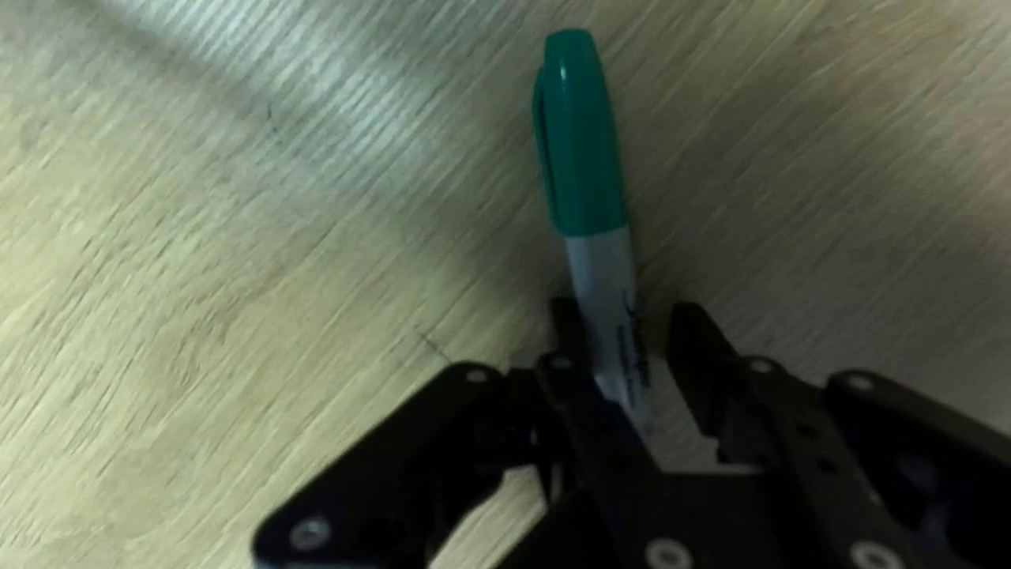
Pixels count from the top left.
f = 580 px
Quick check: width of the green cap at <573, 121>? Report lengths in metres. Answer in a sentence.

The width across the green cap at <573, 121> works out to 0.021 m.

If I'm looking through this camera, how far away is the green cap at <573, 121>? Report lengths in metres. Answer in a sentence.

From the viewpoint of this photo, the green cap at <573, 121> is 0.147 m away.

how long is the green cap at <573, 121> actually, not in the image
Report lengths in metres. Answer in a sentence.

In the real world, the longest dimension of the green cap at <573, 121> is about 0.052 m.

